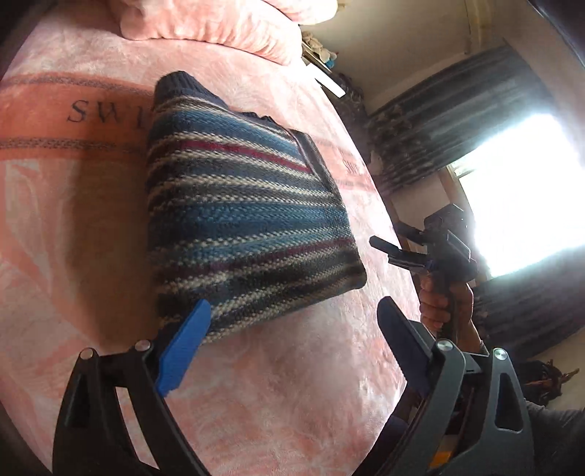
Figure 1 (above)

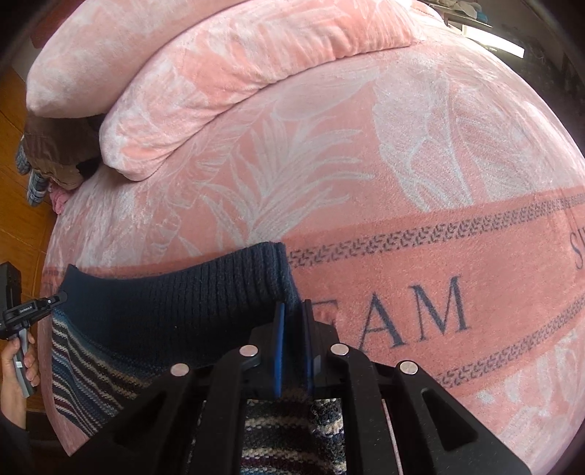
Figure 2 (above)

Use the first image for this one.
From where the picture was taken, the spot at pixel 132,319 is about 12.9 cm away.
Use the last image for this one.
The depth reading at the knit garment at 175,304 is 14.9 cm.
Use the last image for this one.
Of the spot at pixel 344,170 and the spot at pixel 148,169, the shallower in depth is the spot at pixel 344,170.
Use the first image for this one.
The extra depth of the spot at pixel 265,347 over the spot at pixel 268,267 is 2.7 cm.
